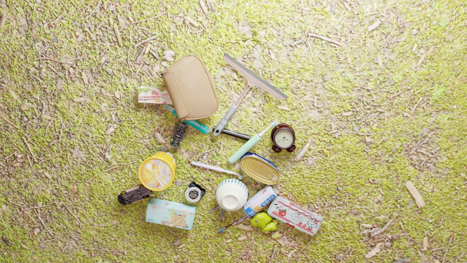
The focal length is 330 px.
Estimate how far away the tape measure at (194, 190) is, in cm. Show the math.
Edges: (199, 185), (188, 201)
Real span across the view ≈ 7.0 cm
Apparent span = √((199 − 188)² + (201 − 185)²) = 19 px
Distance from the camera = focal length × real span ÷ apparent span = 330 × 7.0 ÷ 19 = 121.6 cm
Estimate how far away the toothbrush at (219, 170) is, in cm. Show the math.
Edges: (191, 161), (242, 177)
Real span across the view ≈ 19.0 cm
Apparent span = √((242 − 191)² + (177 − 161)²) = 53 px
Distance from the camera = focal length × real span ÷ apparent span = 330 × 19.0 ÷ 53 = 118.3 cm
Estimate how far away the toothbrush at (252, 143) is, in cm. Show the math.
Edges: (229, 162), (276, 120)
Real span across the view ≈ 21.4 cm
Apparent span = √((276 − 229)² + (162 − 120)²) = 63 px
Distance from the camera = focal length × real span ÷ apparent span = 330 × 21.4 ÷ 63 = 112.1 cm
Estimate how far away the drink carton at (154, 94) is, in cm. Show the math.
Edges: (137, 94), (169, 96)
Real span across the view ≈ 10.7 cm
Apparent span = √((169 − 137)² + (96 − 94)²) = 32 px
Distance from the camera = focal length × real span ÷ apparent span = 330 × 10.7 ÷ 32 = 110.3 cm
